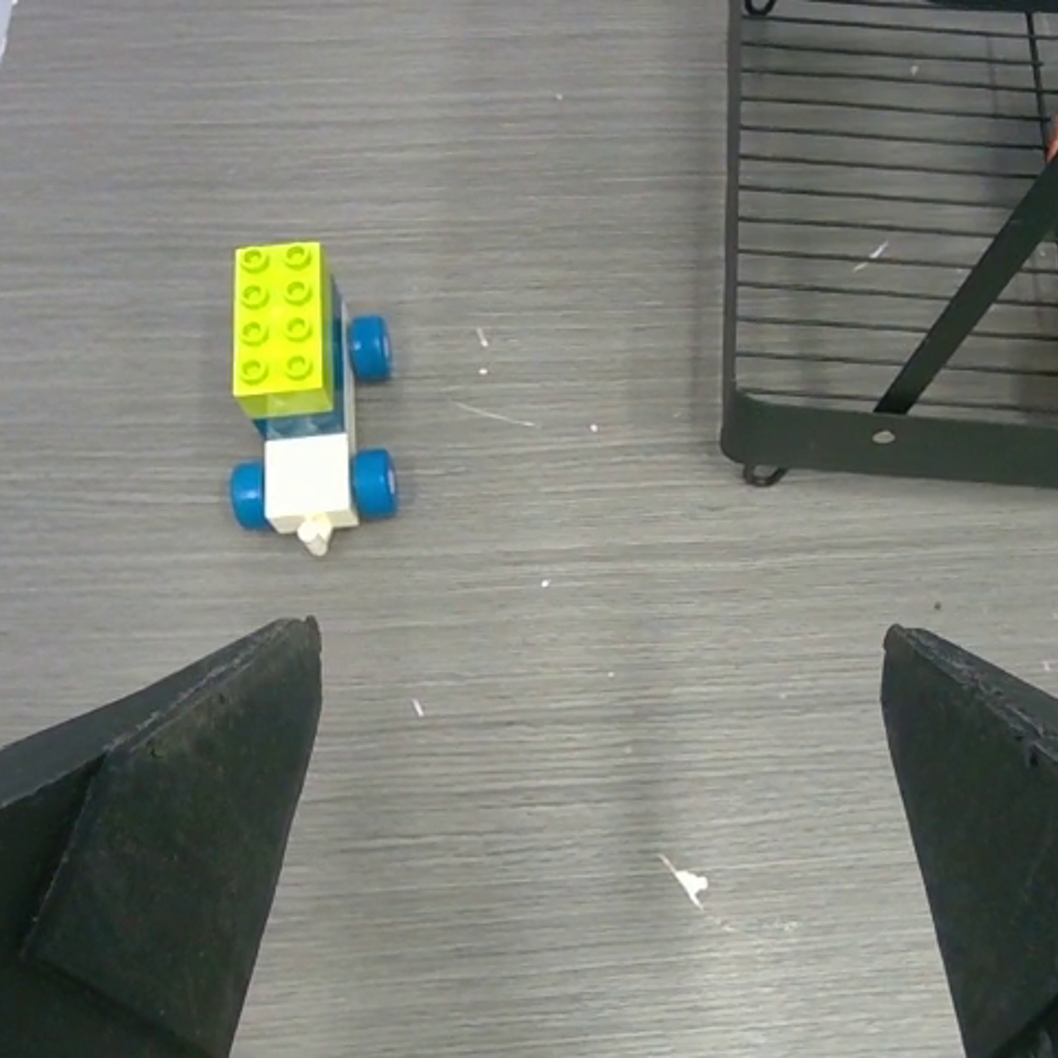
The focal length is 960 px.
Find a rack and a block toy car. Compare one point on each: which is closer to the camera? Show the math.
Rack: at (909, 263), depth ≈ 44.1 cm
Block toy car: at (307, 347), depth ≈ 34.6 cm
Depths: 34.6 < 44.1
Answer: block toy car
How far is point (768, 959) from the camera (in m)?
0.340
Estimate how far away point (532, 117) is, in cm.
47.1
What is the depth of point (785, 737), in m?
0.368
